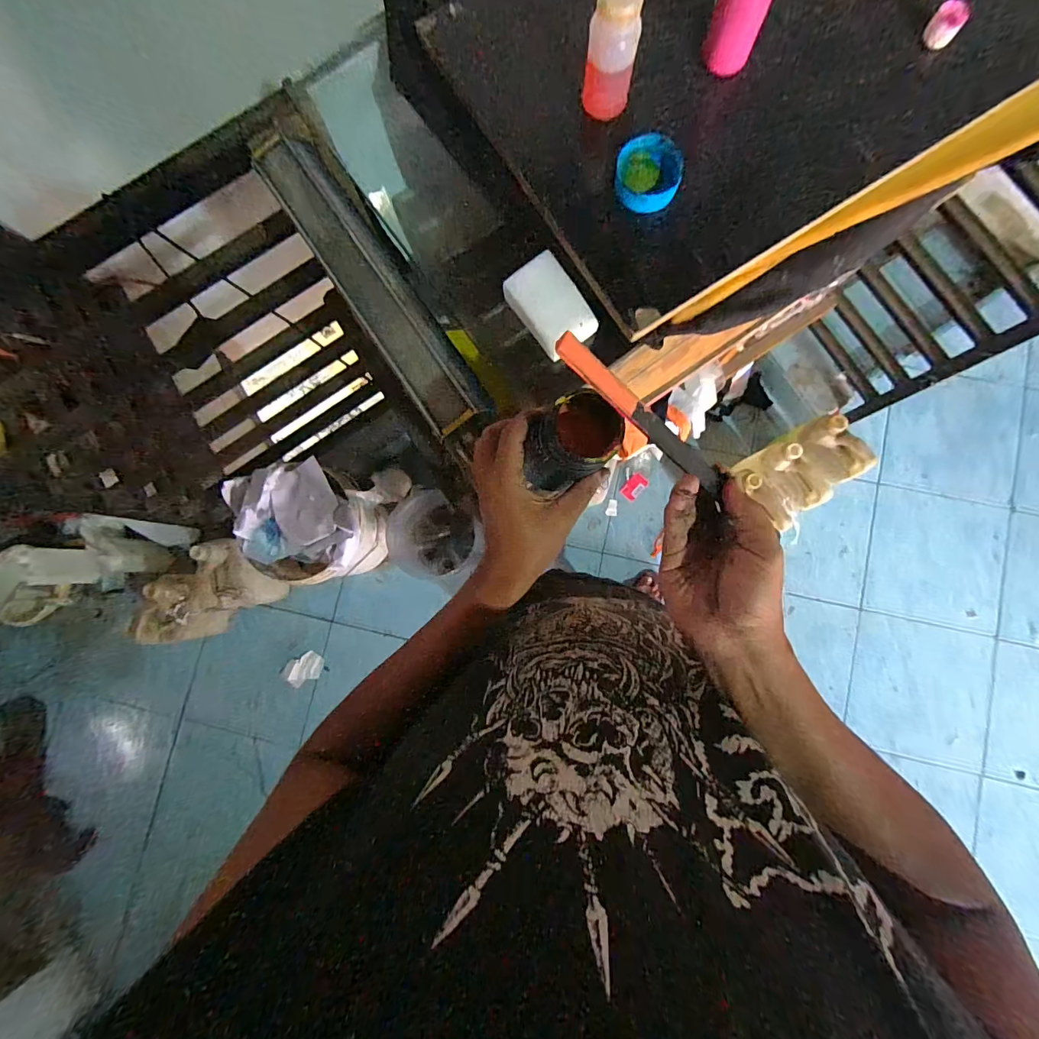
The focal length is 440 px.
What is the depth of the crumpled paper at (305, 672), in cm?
141.7
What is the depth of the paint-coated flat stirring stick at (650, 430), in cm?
27.8
